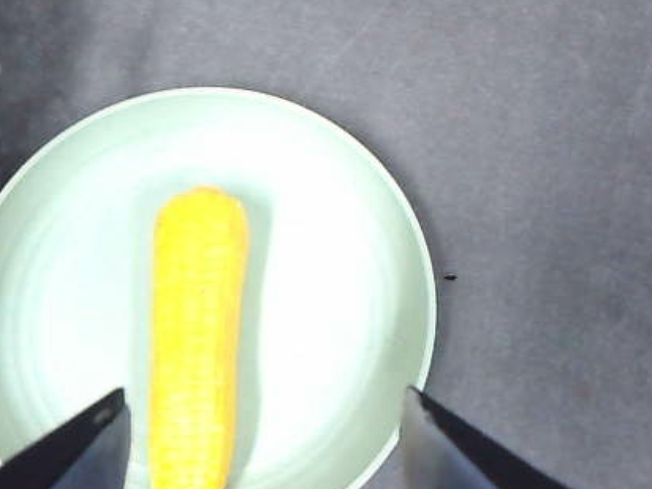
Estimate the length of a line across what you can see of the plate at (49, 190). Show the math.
Physical size ~ 19.6 cm
Edge pixels: (9, 182), (389, 454)
Apparent size = sqrt((389 - 9)**2 + (454 - 182)**2) = 467 px
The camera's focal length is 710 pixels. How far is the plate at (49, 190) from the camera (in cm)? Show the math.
Distance from the camera = focal length * physical size / apparent size = 710 * 19.6 / 467 = 29.8 cm
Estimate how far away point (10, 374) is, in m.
0.303
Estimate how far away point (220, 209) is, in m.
0.292
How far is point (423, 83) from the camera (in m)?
0.345
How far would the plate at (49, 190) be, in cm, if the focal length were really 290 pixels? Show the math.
Distance from the camera = focal length * physical size / apparent size = 290 * 19.6 / 467 = 12.2 cm
